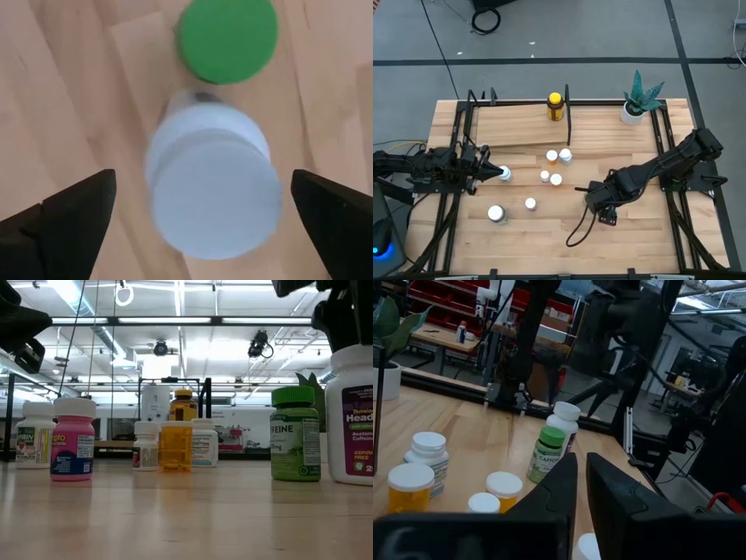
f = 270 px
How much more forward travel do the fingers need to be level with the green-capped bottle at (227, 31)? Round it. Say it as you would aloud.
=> one inch
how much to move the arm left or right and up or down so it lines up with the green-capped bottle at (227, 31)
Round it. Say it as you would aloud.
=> zero inches to the right, two inches up
